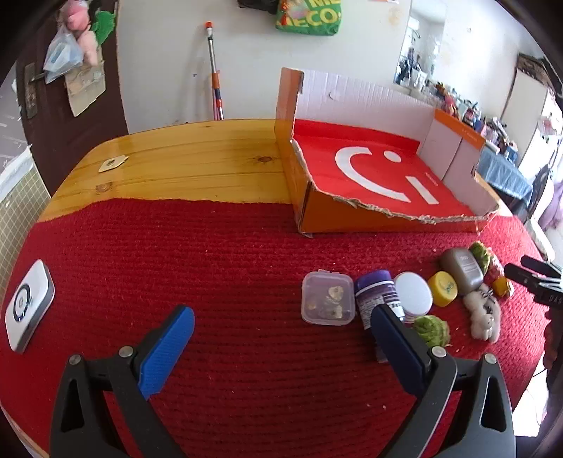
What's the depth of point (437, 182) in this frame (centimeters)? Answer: 27.0 centimeters.
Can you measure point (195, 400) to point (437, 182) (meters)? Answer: approx 0.394 meters
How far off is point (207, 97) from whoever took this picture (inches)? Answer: Depth: 39.8 inches.
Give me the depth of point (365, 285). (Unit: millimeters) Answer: 129 millimeters, roughly.
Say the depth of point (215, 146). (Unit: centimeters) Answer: The depth is 27.3 centimeters.
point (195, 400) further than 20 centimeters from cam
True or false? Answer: False
